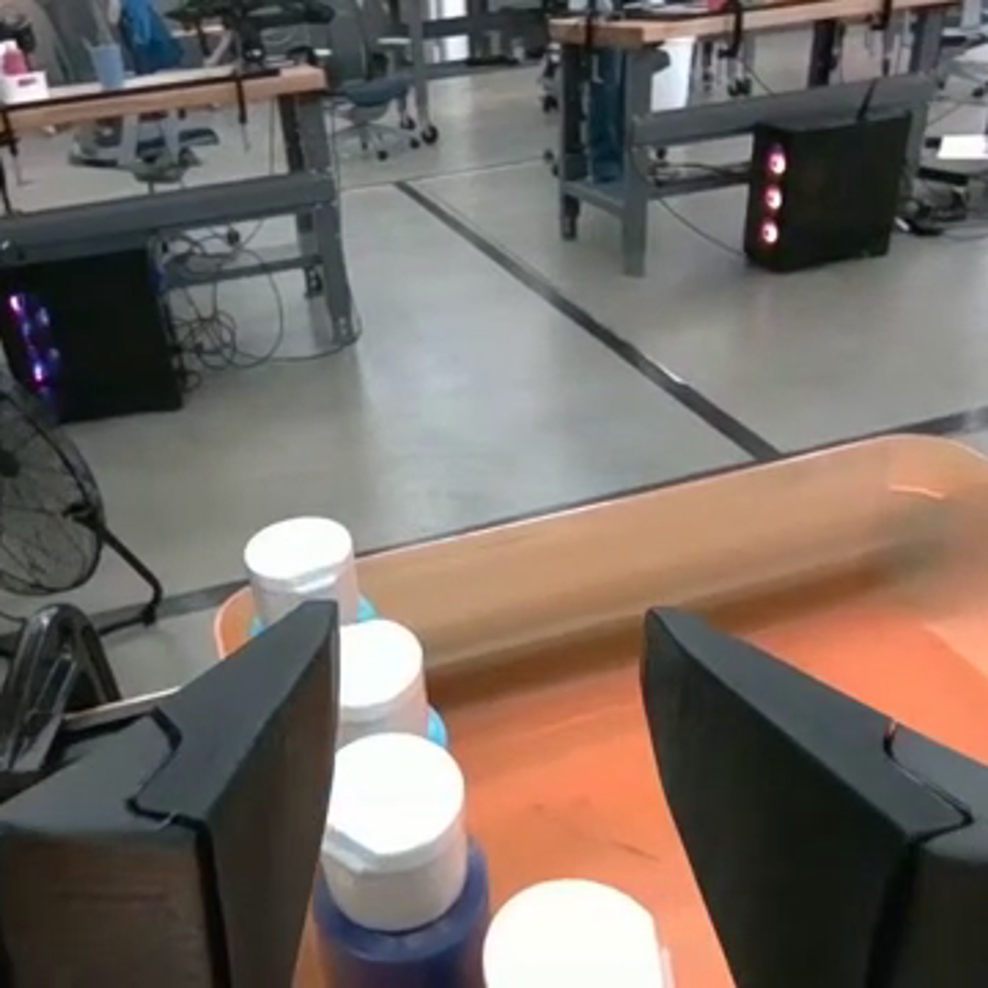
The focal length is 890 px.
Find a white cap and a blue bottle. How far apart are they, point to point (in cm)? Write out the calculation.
White cap: pixel (572, 942), depth ≈ 12.8 cm
Blue bottle: pixel (396, 876), depth ≈ 14.7 cm
Gap across the image ≈ 2.6 cm
Depth gap = 14.7 − 12.8 = 1.9 cm
Straight-line distance = √(gap across the image² + depth gap²) = √(2.6² + 1.9²) = 3.2 cm
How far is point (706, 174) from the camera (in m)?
3.459
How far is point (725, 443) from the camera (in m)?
2.185
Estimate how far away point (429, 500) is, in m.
2.089
